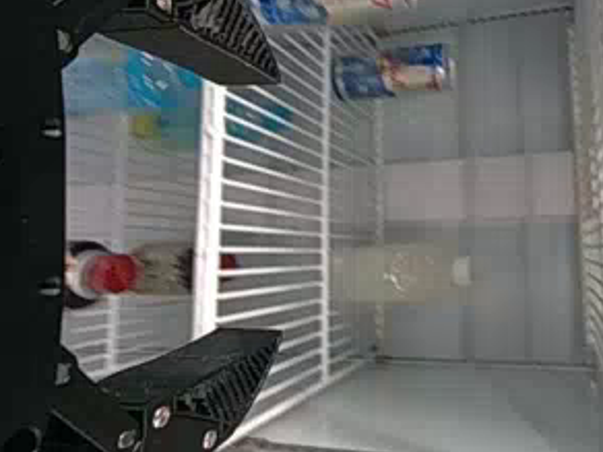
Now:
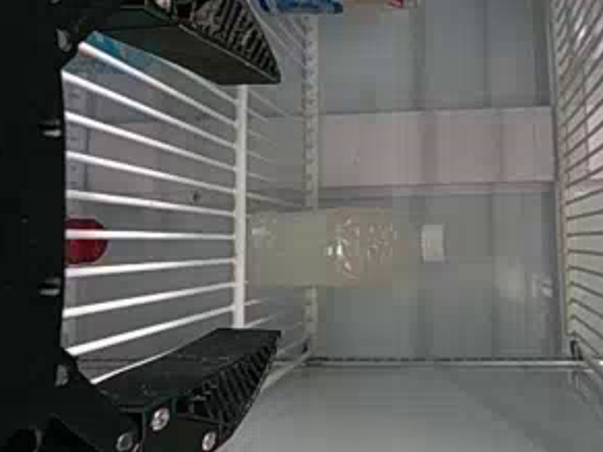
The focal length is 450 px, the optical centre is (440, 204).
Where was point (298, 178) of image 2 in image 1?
[369, 215]
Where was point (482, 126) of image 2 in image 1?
[513, 170]
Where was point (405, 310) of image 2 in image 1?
[454, 321]
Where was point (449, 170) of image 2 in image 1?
[487, 206]
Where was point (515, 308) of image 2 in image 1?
[545, 321]
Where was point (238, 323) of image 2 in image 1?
[323, 328]
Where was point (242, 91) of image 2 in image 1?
[325, 163]
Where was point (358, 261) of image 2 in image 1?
[406, 283]
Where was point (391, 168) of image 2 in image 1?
[440, 205]
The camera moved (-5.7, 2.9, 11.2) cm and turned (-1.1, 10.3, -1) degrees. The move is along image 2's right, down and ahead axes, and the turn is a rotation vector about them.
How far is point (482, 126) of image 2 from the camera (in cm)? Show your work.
In image 1: (513, 170)
Lens distortion: small
Corrected for the turn = (513, 170) rotated by (1.1, -10.3, 1) degrees = (432, 162)
Disparity in x = 432 - 482 = -50 px
Pixels from centre = 432 - 440 = -8 px
Depth = (focal length * move right - pixels from centre * move ahead) / disparity = (450 * (-5.7) - (-8) * 11.2) / (-50) = (-2565 - (-89.6)) / (-50) = -2475.4 / (-50) = 49.5 cm
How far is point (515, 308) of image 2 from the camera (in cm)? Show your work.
In image 1: (545, 321)
Lens distortion: small
Corrected for the turn = (545, 321) rotated by (1.1, -10.3, 1) degrees = (460, 310)
Disparity in x = 460 - 515 = -55 px
Pixels from centre = 460 - 440 = 20 px
Depth = (focal length * move right - pixels from centre * move ahead) / disparity = (450 * (-5.7) - 20 * 11.2) / (-55) = (-2565 - 224) / (-55) = -2789 / (-55) = 50.7 cm
